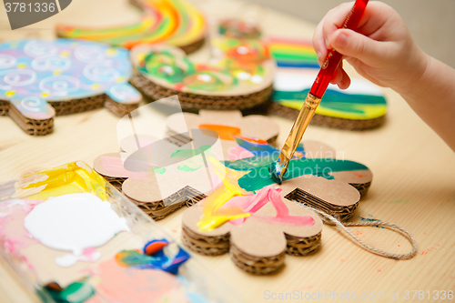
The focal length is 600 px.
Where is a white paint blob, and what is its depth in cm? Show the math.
Position in the image: (74, 226)
Opposite edges: (24, 225), (127, 227)
Apparent span = √((127 − 24)² + (227 − 225)²) = 103 px
True span ≈ 7.0 cm
Depth = focal length × true span ÷ apparent span = 600 × 7.0 ÷ 103 = 40.8 cm
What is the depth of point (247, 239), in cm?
39.5
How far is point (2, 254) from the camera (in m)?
0.38
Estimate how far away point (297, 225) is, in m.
0.41
